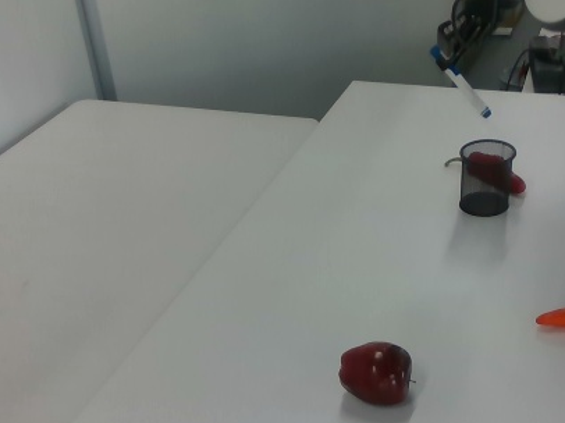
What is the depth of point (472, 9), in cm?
120.7
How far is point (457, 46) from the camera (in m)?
1.28
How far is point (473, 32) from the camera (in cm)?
124.5
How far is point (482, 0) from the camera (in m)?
1.19
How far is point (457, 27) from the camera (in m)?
1.23
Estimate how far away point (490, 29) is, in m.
1.29
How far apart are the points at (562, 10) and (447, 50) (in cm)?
26.4
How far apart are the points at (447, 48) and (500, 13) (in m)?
0.09
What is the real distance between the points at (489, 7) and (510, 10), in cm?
3.3
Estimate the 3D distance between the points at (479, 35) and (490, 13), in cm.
7.7
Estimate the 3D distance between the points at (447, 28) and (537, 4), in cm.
21.1
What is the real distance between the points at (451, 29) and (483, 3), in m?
0.06
